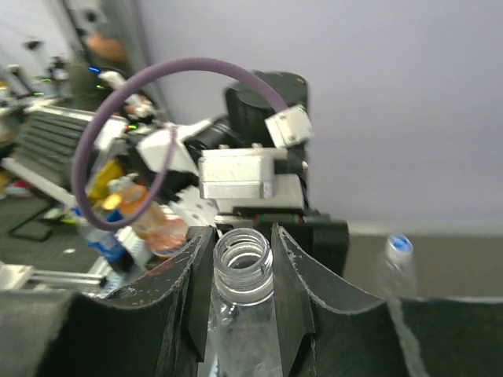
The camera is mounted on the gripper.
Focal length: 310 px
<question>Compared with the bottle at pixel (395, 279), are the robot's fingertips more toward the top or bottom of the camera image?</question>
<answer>top</answer>
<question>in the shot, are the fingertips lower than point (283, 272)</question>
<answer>no</answer>
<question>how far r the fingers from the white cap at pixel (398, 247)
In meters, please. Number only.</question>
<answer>0.382</answer>
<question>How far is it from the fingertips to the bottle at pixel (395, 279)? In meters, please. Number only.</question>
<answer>0.429</answer>
